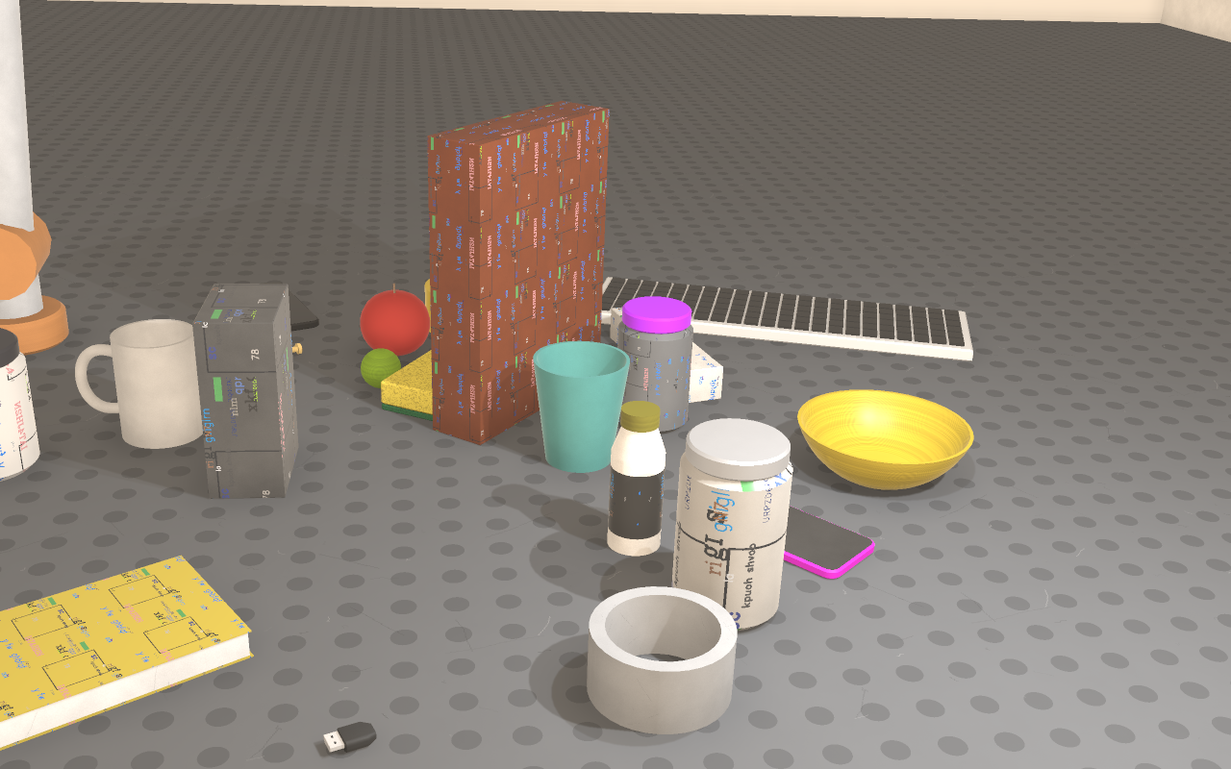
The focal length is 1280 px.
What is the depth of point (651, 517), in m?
1.00
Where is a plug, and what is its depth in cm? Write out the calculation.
Location: (350, 737)
Edge pixels: (326, 744), (374, 730)
Apparent size = sqrt((374 - 326)**2 + (744 - 730)**2) = 50 px
Physical size ~ 3.0 cm
Distance from the camera = focal length * physical size / apparent size = 1280 * 3.0 / 50 = 76.8 cm
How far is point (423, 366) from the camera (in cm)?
126.2
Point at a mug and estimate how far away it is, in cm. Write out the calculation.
Location: (150, 383)
Edge pixels: (131, 323), (143, 447)
Apparent size = sqrt((143 - 131)**2 + (447 - 323)**2) = 125 px
Physical size ~ 11.5 cm
Distance from the camera = focal length * physical size / apparent size = 1280 * 11.5 / 125 = 117.8 cm
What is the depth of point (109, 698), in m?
0.81
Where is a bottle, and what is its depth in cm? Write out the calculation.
Location: (637, 482)
Edge pixels: (633, 555), (640, 400)
Apparent size = sqrt((640 - 633)**2 + (555 - 400)**2) = 155 px
Physical size ~ 12.4 cm
Distance from the camera = focal length * physical size / apparent size = 1280 * 12.4 / 155 = 102.4 cm
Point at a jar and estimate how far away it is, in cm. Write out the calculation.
Location: (658, 356)
Edge pixels: (629, 363), (690, 367)
Apparent size = sqrt((690 - 629)**2 + (367 - 363)**2) = 61 px
Physical size ~ 5.7 cm
Distance from the camera = focal length * physical size / apparent size = 1280 * 5.7 / 61 = 119.6 cm
